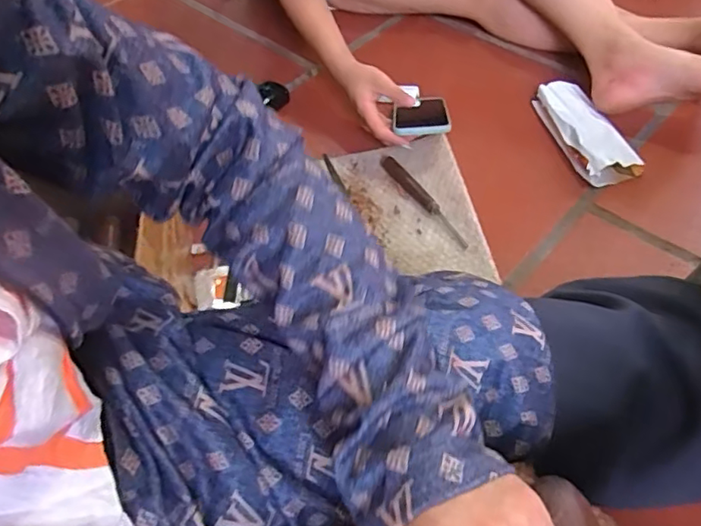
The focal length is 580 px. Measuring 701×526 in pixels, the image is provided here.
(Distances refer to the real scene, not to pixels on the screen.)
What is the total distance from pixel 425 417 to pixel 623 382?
8.44 inches

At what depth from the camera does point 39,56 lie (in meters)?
0.240

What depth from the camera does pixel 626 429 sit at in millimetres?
433

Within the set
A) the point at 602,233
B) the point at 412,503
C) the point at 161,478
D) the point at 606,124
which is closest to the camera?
the point at 412,503

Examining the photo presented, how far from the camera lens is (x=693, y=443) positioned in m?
0.447

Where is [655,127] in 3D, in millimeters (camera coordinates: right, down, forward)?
(442, -196, 772)

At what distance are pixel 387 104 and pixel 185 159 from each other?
0.617m

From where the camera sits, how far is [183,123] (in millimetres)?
305

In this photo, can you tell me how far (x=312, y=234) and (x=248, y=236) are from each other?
0.037 m

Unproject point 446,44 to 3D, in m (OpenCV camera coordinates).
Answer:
(0.169, -0.385, 0.967)

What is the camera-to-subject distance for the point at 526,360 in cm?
39.8

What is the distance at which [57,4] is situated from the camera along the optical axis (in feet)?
0.817

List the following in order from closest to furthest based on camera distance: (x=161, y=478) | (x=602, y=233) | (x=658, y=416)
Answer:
1. (x=161, y=478)
2. (x=658, y=416)
3. (x=602, y=233)

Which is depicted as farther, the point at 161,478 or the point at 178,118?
the point at 161,478

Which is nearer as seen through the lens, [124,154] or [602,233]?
[124,154]

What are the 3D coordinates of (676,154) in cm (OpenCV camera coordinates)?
(45.5, -15.0, 74.4)

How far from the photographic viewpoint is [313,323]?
31.8 cm

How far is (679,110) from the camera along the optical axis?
77.6 cm

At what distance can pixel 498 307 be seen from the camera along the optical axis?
414 mm

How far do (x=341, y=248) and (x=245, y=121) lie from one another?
0.293 feet

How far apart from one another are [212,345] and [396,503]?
178 mm

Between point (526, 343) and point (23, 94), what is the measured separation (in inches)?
12.82
